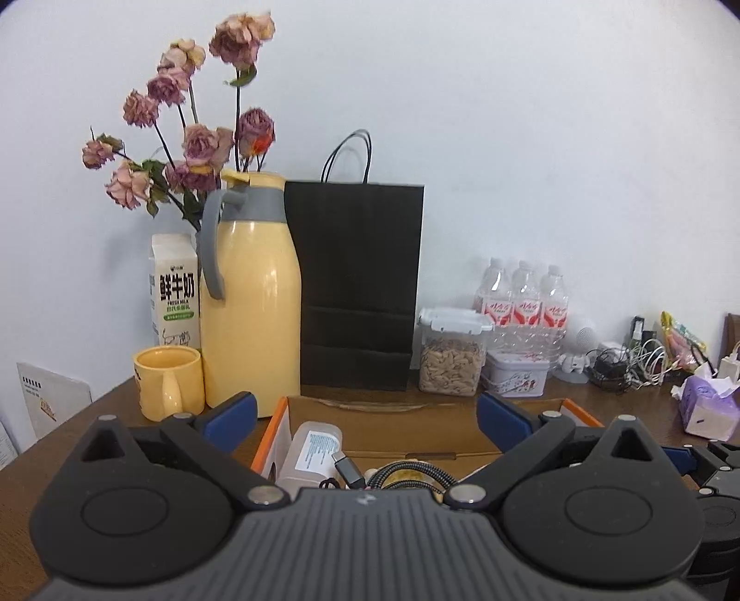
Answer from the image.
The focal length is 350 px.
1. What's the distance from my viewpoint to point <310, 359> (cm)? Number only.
55.6
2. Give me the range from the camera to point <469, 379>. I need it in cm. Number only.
53.6
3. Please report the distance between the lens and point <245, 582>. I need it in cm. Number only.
3.6
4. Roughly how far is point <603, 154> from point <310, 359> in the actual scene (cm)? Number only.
76.2
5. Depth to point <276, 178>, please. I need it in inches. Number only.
16.4
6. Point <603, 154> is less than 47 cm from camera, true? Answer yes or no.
no
